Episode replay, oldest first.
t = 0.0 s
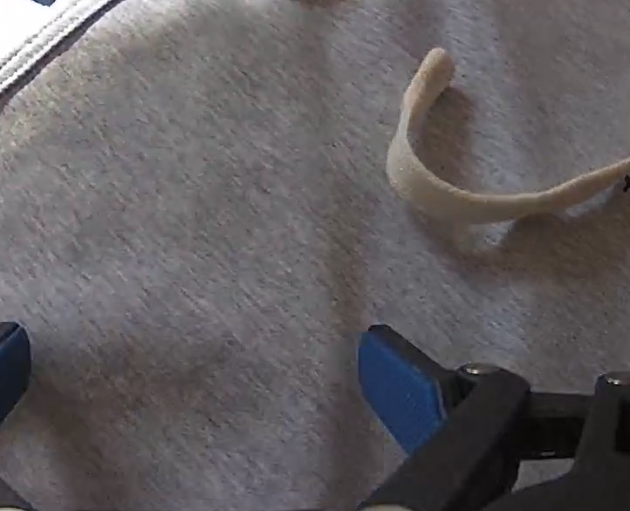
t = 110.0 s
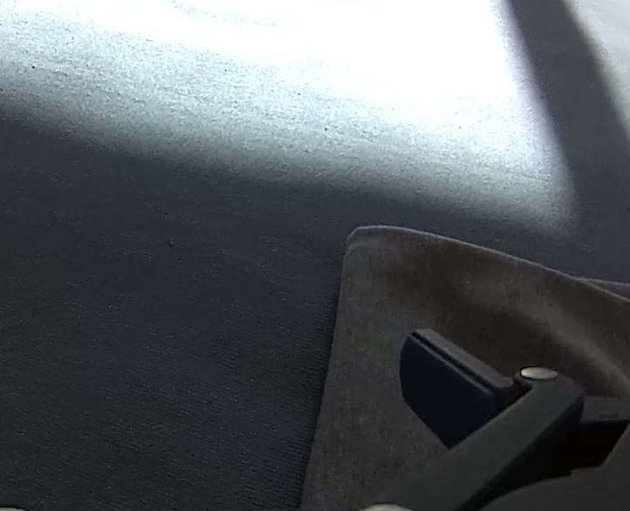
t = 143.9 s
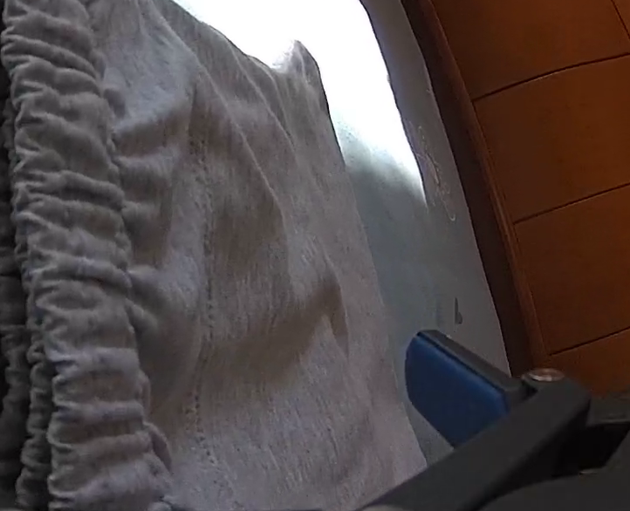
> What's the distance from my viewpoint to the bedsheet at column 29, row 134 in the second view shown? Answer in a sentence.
From where the picture was taken, the bedsheet at column 29, row 134 in the second view shown is about 25.9 cm away.
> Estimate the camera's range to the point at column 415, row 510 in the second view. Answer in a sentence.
Judging by eye, the point at column 415, row 510 in the second view is 7.0 cm from the camera.
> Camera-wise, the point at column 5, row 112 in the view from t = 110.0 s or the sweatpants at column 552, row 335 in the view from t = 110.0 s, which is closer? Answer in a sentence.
Of the point at column 5, row 112 in the view from t = 110.0 s and the sweatpants at column 552, row 335 in the view from t = 110.0 s, the lower depth value goes to the sweatpants at column 552, row 335 in the view from t = 110.0 s.
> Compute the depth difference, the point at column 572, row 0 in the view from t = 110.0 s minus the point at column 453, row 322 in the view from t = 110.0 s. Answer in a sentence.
The depth of the point at column 572, row 0 in the view from t = 110.0 s minus the depth of the point at column 453, row 322 in the view from t = 110.0 s comes out to 30.1 cm.
